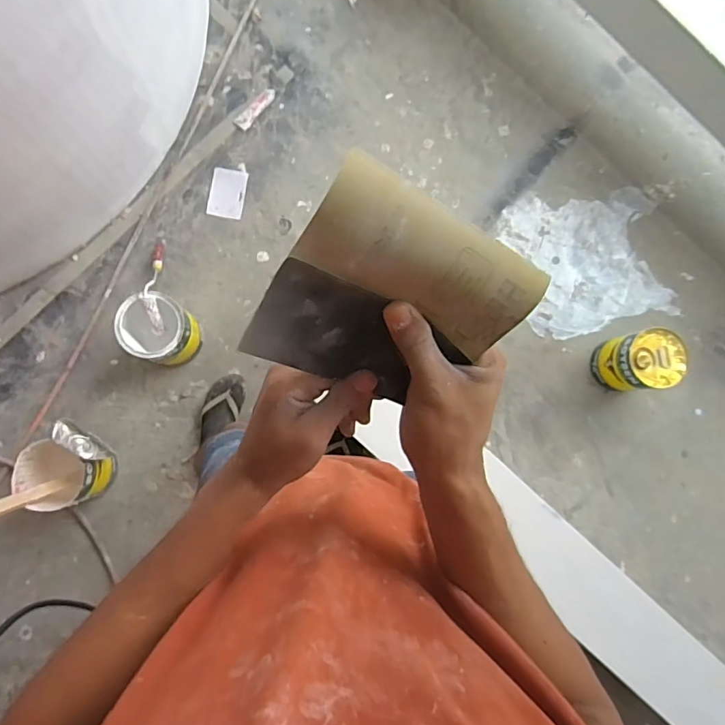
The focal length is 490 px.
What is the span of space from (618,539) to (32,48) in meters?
1.872

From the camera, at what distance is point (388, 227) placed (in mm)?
266

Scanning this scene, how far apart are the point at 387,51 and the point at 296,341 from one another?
1629 mm

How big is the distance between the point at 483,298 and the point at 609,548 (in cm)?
151.4

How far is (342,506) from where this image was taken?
452 millimetres

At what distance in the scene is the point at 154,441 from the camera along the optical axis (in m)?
1.394

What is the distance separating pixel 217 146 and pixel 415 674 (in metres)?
1.556

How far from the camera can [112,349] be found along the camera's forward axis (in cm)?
142.2

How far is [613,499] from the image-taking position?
59.14 inches

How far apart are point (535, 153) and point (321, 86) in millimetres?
715

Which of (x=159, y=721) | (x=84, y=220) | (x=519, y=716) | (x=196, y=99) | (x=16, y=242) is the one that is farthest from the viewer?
(x=196, y=99)

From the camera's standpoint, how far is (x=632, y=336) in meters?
1.353

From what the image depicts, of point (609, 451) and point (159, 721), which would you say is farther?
point (609, 451)

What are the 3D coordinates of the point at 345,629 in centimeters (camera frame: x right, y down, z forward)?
(-1.1, 17.1, 31.0)

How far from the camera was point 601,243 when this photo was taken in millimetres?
1581

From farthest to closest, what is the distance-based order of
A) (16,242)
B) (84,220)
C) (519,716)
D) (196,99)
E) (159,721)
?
(196,99) → (84,220) → (16,242) → (519,716) → (159,721)

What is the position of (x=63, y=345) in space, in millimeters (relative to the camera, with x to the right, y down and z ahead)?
(-859, -49, 1410)

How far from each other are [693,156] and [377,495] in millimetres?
1777

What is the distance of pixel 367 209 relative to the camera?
0.854 ft

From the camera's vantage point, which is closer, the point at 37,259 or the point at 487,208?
the point at 37,259

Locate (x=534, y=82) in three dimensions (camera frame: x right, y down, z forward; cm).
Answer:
(56.3, -91.7, 161.2)

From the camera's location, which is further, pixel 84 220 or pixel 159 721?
pixel 84 220

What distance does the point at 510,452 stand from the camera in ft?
4.840
